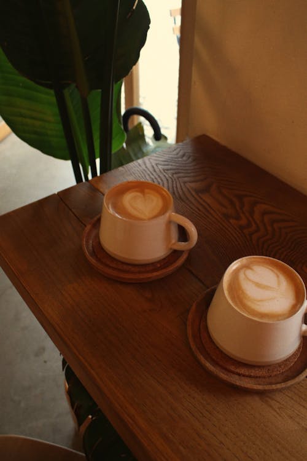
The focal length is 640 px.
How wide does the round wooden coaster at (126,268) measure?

About 12.5 cm

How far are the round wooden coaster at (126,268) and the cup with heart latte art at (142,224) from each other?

About 7.4 cm

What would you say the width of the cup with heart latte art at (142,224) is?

About 12.8 cm

